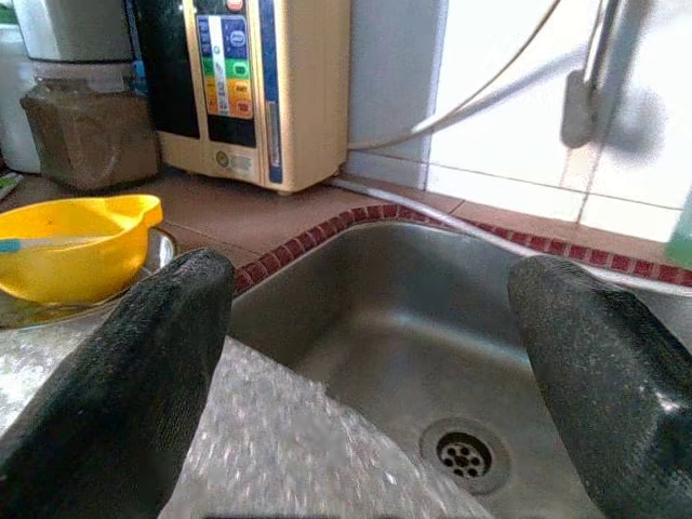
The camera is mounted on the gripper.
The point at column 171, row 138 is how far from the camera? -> Approximately 0.547 m.
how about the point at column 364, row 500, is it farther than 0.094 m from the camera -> Yes.
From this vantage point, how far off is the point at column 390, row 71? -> Approximately 0.544 m.
